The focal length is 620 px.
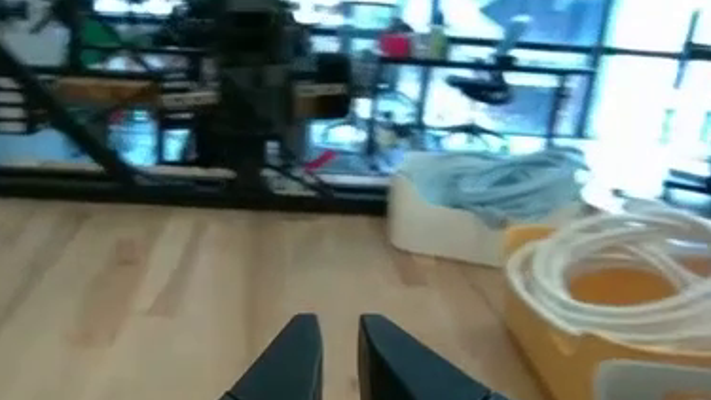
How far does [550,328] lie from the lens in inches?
16.25

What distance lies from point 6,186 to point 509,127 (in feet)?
13.41

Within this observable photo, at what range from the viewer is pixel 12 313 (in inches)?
17.71

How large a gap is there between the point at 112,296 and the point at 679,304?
0.41 m

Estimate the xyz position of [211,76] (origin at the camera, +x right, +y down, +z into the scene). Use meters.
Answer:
(-0.135, -0.113, 0.569)

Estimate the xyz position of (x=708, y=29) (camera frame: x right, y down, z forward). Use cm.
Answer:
(232.2, -112.1, 439.7)

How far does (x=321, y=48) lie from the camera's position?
0.59 metres

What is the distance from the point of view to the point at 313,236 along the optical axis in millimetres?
686

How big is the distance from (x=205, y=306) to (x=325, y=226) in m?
0.24

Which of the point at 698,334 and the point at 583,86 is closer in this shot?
the point at 698,334

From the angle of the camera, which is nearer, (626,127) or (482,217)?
(482,217)

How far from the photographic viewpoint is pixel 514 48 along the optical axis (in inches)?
173.12

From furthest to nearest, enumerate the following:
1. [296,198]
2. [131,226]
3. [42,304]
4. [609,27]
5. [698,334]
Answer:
1. [609,27]
2. [296,198]
3. [131,226]
4. [42,304]
5. [698,334]

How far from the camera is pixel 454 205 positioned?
2.155 feet

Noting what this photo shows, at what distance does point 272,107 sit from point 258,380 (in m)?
0.50

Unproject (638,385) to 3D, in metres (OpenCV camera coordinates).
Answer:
(0.140, 0.093, 0.313)

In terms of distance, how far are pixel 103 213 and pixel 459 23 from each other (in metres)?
3.98

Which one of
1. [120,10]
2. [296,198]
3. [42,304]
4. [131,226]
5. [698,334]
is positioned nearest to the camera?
[698,334]

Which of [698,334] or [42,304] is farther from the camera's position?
[42,304]

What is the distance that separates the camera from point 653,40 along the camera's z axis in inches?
175.22

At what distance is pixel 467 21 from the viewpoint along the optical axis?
435.0cm

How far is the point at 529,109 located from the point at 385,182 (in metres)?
3.87

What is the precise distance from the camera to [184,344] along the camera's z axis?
43.7 cm
